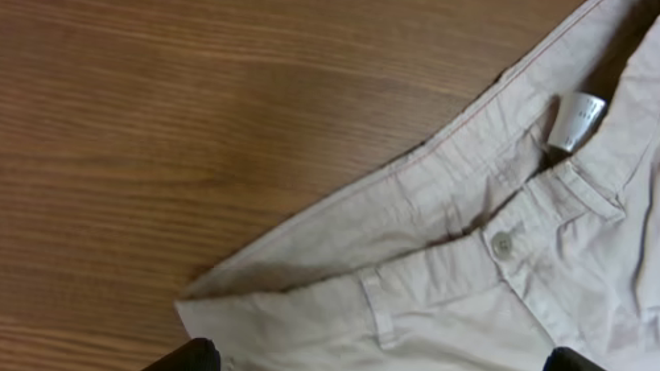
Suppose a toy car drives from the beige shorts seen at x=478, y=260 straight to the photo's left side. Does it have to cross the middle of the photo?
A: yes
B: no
A
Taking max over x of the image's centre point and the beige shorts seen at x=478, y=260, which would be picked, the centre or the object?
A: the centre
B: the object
B
